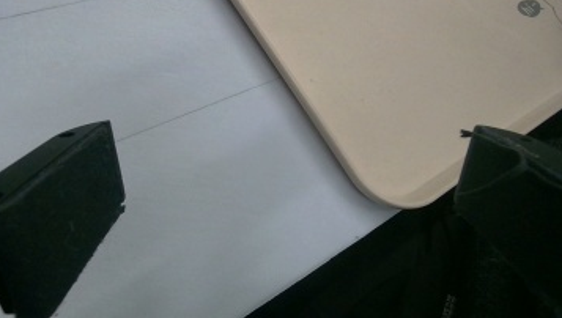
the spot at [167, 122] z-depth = 18.3 centimetres
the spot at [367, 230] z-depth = 19.2 centimetres
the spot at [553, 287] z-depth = 6.4 centimetres
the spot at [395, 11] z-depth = 26.7 centimetres
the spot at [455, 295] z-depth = 25.4 centimetres
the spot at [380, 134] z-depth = 21.7 centimetres
